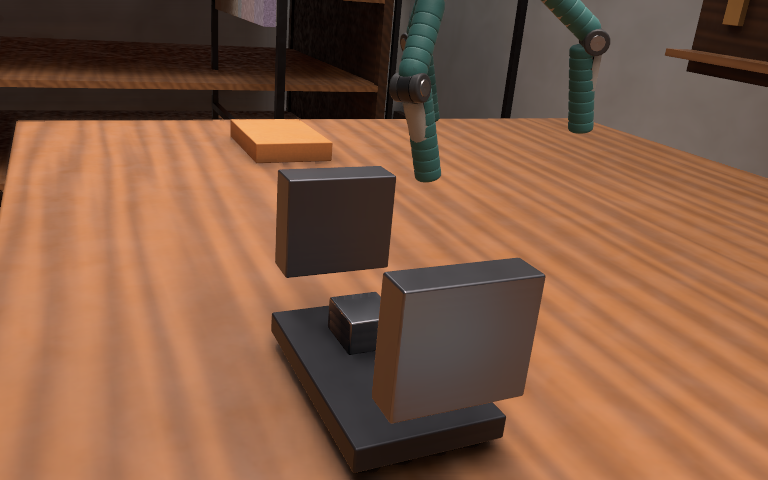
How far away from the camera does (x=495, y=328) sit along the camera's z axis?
419mm

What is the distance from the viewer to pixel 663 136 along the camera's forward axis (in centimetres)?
319.8

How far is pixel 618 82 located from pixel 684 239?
267.6cm

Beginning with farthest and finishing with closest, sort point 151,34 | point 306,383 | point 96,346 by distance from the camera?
1. point 151,34
2. point 96,346
3. point 306,383

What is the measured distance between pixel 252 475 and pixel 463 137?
116.2 cm

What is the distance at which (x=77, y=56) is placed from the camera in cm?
351.7

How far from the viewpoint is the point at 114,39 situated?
15.037ft

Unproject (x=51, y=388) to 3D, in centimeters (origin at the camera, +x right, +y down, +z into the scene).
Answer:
(-25.8, 11.5, 52.5)

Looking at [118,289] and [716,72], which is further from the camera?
[716,72]

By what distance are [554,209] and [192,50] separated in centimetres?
359.0

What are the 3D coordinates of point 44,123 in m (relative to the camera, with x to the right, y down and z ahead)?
(-0.656, -0.225, 1.307)

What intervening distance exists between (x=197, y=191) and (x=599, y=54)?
75.3 centimetres

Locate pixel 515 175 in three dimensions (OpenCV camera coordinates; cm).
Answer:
(24.2, -11.9, 124.5)

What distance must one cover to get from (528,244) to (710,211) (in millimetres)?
421

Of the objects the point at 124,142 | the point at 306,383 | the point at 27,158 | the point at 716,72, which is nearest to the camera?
the point at 306,383

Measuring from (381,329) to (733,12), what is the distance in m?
2.248

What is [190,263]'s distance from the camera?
76.2cm

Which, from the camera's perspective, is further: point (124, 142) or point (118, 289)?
point (124, 142)

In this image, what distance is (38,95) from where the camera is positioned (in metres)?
4.516

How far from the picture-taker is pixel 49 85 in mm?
2829

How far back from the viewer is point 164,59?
3.689 metres

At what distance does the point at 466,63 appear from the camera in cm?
469.5

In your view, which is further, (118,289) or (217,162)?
(217,162)
